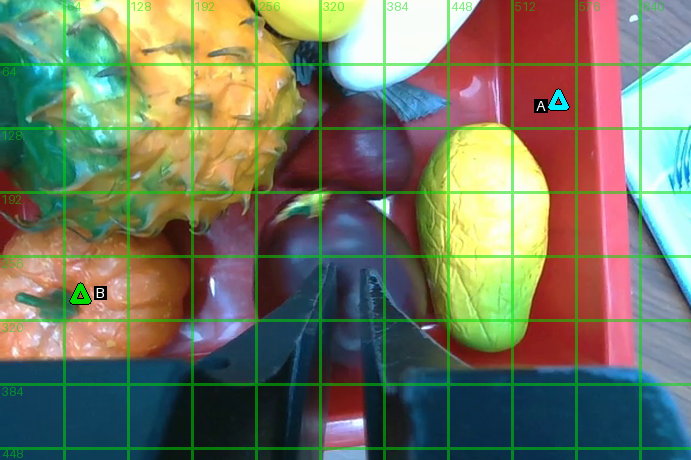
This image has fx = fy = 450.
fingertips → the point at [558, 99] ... 13.6 cm
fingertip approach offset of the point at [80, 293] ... 1.0 cm
